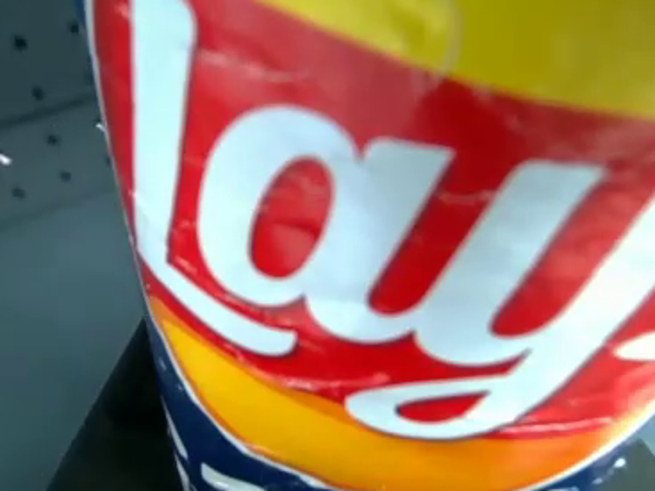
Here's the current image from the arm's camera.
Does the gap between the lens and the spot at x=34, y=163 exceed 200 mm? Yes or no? Yes
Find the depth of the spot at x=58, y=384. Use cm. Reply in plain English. From the lens, the spot at x=58, y=384 is about 22.6 cm away.
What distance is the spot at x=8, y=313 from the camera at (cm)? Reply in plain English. Relative to the camera, the spot at x=8, y=313 sits at a depth of 24.6 cm.
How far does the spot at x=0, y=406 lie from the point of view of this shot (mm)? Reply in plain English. The estimated depth of the spot at x=0, y=406 from the camera is 218 mm.
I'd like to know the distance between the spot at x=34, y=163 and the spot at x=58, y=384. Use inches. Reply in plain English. A string stretched from the spot at x=34, y=163 to the spot at x=58, y=384 would measure 4.2 in.
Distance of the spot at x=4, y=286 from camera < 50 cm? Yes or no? Yes
